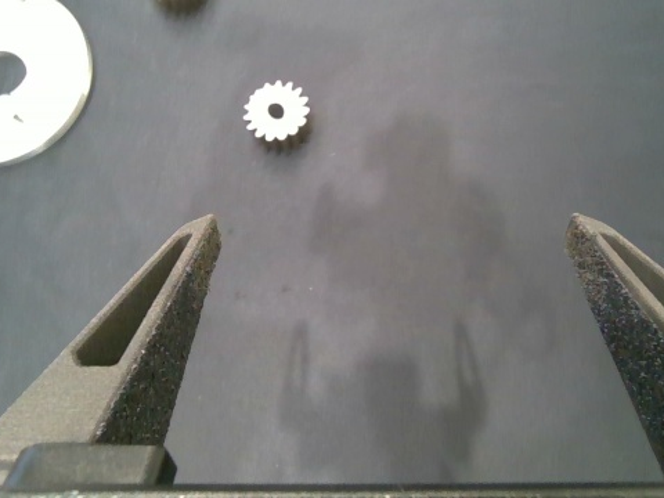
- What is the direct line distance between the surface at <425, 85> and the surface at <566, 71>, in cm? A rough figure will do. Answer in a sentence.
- A string stretched from the surface at <425, 85> to the surface at <566, 71> would measure 11 centimeters.
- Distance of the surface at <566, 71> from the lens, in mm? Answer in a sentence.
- In camera coordinates, the surface at <566, 71> has a depth of 324 millimeters.
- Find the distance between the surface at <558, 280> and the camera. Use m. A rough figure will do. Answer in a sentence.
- The estimated depth of the surface at <558, 280> from the camera is 0.30 meters.
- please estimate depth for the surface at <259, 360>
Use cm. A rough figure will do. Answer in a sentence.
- From where the picture was taken, the surface at <259, 360> is about 30 centimeters away.
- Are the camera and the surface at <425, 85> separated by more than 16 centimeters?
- Yes
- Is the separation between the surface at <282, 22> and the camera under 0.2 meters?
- No
